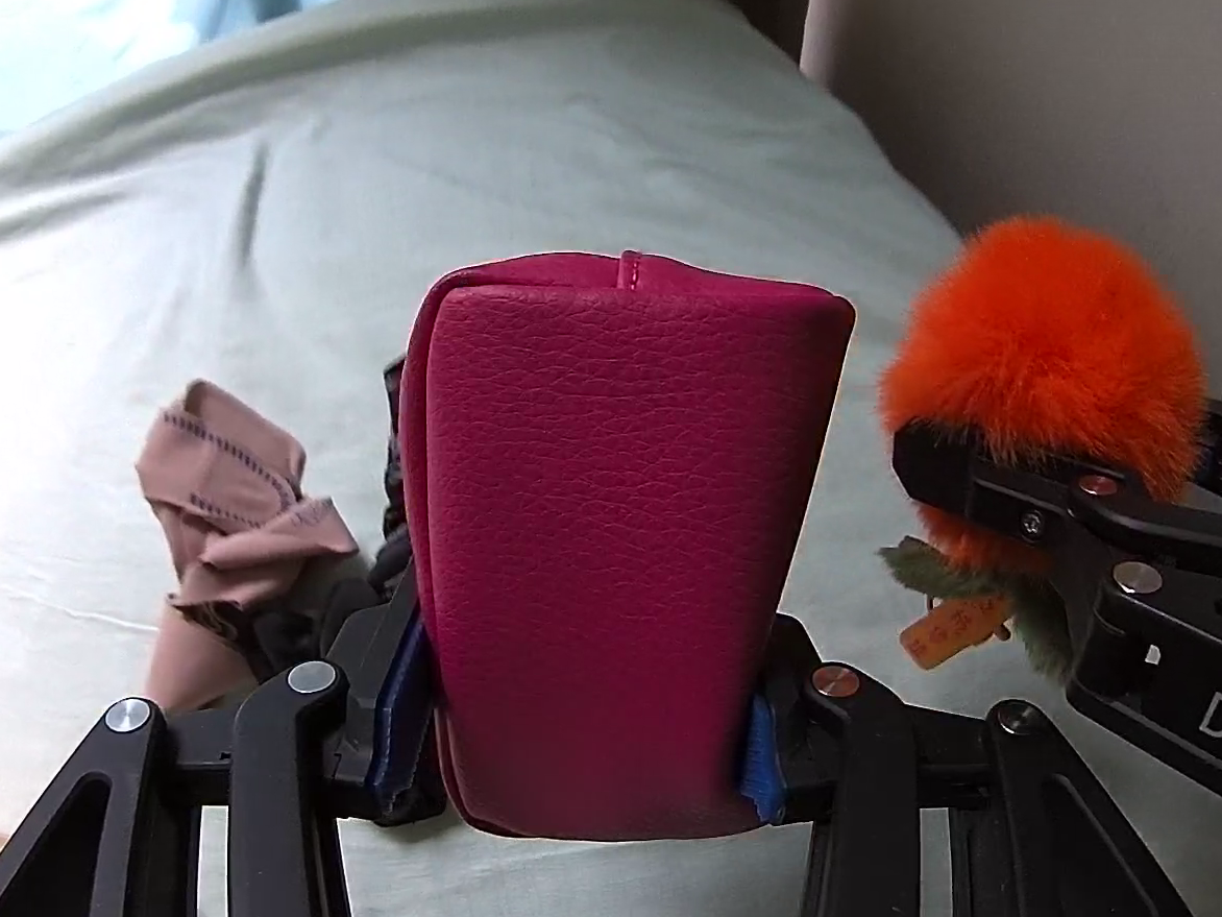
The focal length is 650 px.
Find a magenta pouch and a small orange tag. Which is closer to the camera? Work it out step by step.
Magenta pouch: pixel (618, 530), depth ≈ 7.7 cm
Small orange tag: pixel (952, 629), depth ≈ 10.9 cm
Comparison: 7.7 < 10.9
Answer: magenta pouch
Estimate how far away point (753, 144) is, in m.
0.37
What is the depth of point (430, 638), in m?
0.09
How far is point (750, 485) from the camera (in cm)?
7.4
